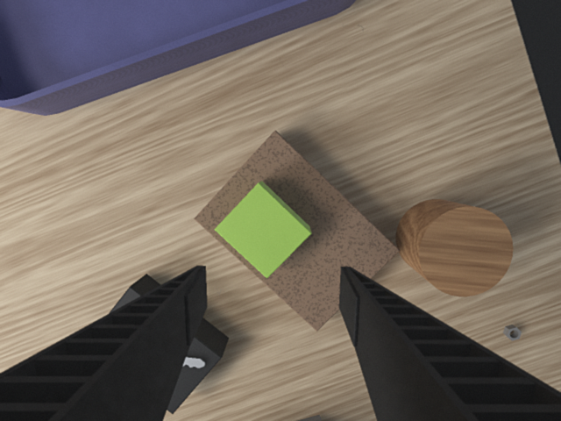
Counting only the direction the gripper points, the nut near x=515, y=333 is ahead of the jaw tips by 10.5 cm.
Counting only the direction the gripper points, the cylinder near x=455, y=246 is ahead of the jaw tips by 6.8 cm.
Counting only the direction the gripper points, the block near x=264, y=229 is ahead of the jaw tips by 7.0 cm.
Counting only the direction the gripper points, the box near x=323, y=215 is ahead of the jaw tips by 9.4 cm.
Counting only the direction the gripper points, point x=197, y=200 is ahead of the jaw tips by 12.2 cm.
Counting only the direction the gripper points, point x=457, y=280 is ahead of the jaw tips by 6.7 cm.
